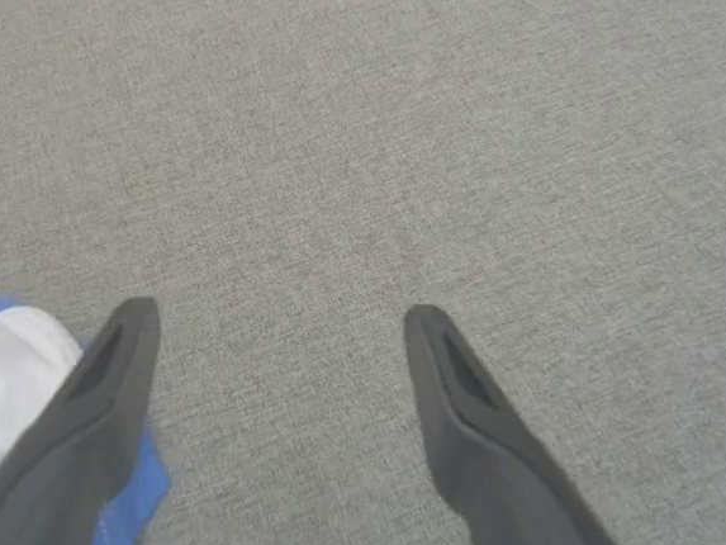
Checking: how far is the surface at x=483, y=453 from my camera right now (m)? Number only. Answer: 0.083
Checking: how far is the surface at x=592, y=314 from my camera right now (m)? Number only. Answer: 0.183
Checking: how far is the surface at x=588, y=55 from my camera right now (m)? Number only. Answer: 0.235
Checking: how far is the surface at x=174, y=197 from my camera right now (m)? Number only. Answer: 0.199
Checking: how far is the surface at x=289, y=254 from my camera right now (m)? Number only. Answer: 0.189
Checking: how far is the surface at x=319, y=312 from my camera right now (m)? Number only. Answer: 0.180
